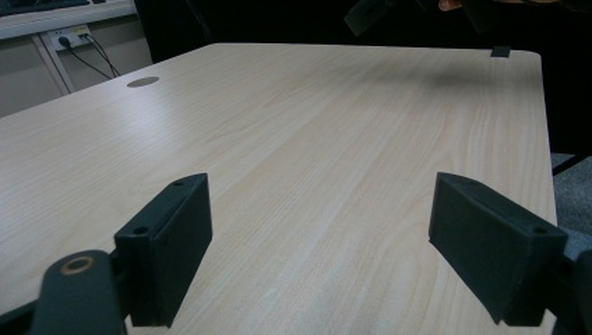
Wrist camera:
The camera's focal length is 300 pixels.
The spot at (513, 99) or the spot at (474, 256), farther from camera?

The spot at (513, 99)

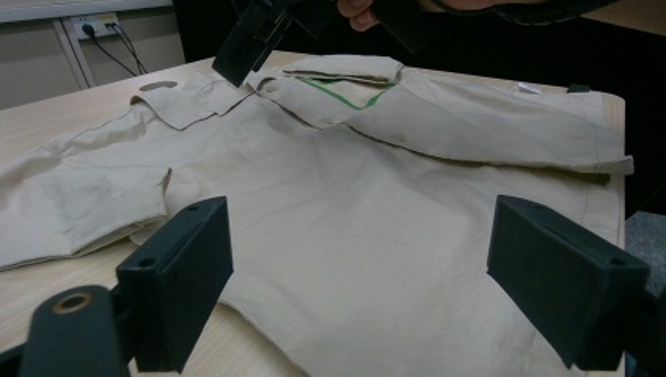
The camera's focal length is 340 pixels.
The spot at (459, 349) or the spot at (52, 112), farther from camera?

The spot at (52, 112)

